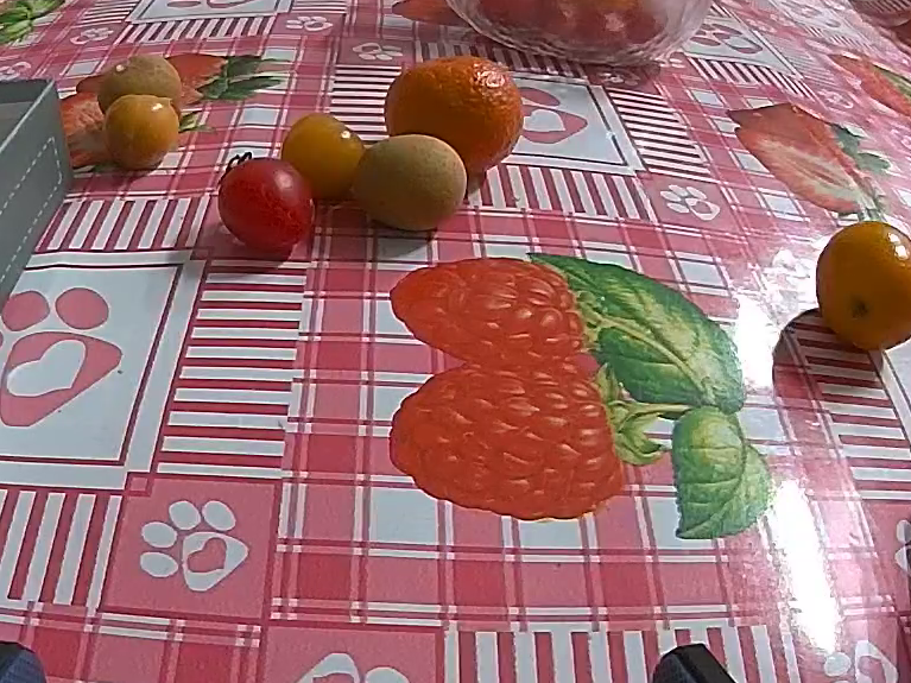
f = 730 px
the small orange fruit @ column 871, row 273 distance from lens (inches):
5.8
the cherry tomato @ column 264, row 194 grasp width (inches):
0.9
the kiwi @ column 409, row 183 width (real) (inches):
1.1
